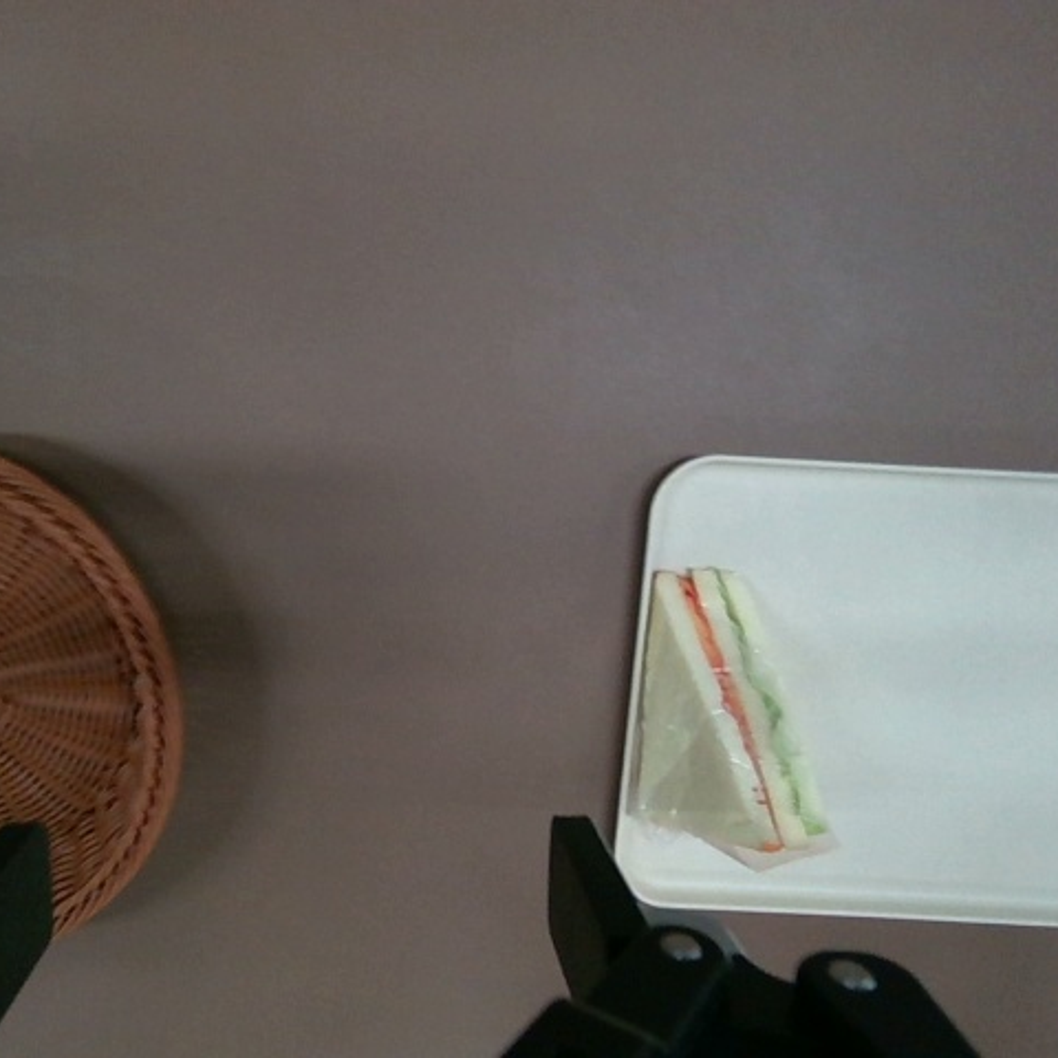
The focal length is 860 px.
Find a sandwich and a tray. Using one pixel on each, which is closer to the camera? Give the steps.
Sandwich: pixel (728, 724), depth ≈ 41.5 cm
Tray: pixel (964, 662), depth ≈ 47.5 cm
Compare the depths: 41.5 < 47.5
Answer: sandwich
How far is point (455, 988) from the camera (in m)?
0.521
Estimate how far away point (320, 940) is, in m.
0.517
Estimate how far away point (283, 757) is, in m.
0.495
